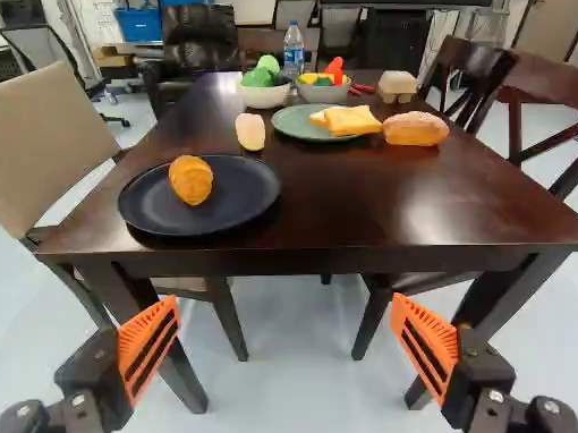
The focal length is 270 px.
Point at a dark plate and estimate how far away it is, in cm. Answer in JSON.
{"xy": [243, 195], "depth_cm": 43.3}
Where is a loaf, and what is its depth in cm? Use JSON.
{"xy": [415, 130], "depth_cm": 56.5}
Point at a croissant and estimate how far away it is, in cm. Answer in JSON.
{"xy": [190, 180], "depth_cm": 40.6}
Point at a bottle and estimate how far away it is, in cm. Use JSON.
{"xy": [295, 50], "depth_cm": 77.5}
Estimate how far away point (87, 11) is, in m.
2.815
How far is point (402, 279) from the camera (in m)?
0.707
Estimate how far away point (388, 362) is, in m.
0.907
